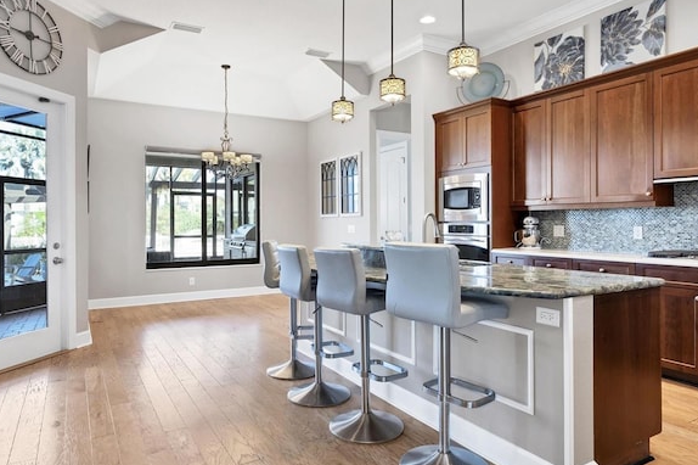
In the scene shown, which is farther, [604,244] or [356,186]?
[356,186]

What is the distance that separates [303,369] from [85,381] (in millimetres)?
1657

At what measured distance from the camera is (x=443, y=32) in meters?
5.04

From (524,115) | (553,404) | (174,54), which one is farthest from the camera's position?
(174,54)

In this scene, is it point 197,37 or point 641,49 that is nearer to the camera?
point 641,49

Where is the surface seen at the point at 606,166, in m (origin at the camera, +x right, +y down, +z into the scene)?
(2.24, -0.58, 4.05)

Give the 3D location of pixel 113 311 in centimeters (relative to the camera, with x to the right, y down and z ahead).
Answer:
(-323, 108, 623)

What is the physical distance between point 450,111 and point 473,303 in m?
3.44

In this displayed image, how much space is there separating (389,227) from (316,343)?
425 cm

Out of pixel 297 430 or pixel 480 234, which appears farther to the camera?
pixel 480 234

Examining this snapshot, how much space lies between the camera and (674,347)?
340 cm

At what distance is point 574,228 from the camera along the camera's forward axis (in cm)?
465

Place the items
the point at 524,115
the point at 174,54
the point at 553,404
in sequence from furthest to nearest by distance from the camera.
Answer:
the point at 174,54 → the point at 524,115 → the point at 553,404

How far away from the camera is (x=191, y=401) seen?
122 inches

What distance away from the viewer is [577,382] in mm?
1972

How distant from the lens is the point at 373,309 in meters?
2.58

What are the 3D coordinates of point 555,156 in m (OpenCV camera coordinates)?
(1.98, -0.73, 4.47)

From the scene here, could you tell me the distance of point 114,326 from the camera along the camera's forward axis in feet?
17.4

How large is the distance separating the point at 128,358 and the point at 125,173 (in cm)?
336

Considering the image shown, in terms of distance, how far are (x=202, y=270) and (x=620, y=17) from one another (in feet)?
20.2

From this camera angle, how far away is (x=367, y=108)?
6249mm

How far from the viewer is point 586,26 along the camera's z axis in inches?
174

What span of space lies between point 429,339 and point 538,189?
2.60 m
